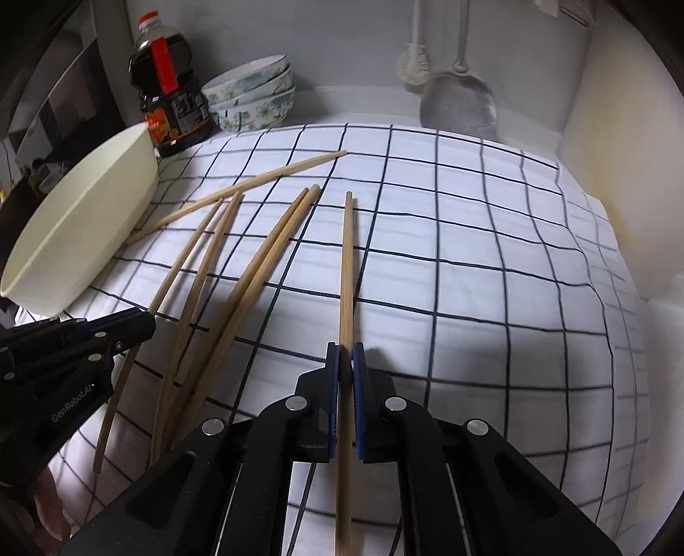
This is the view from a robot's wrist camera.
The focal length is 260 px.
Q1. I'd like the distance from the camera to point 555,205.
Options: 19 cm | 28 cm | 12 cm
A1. 19 cm

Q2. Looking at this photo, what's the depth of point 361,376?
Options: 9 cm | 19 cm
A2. 9 cm

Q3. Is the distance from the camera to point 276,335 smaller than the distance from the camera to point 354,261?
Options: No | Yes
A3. Yes

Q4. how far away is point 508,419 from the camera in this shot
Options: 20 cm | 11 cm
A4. 11 cm

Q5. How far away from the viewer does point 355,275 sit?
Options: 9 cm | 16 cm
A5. 16 cm

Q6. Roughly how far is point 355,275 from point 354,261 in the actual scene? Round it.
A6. 1 cm

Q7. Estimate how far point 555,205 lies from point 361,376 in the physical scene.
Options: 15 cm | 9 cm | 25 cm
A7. 25 cm

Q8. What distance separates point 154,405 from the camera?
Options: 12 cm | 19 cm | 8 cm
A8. 12 cm

